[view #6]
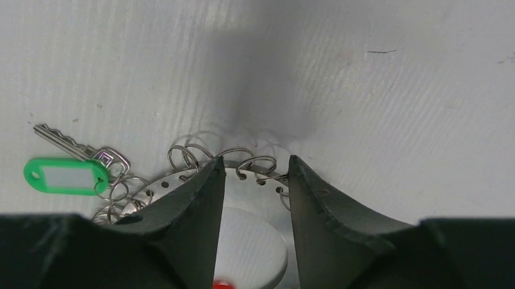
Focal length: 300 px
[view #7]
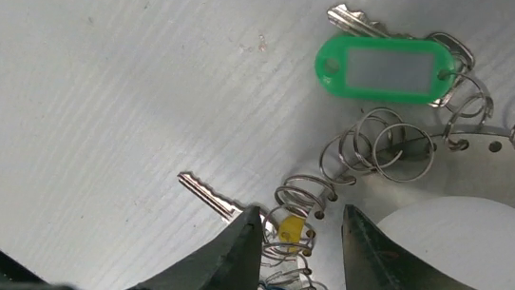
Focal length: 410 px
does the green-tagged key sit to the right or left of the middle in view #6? left
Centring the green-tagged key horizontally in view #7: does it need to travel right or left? left
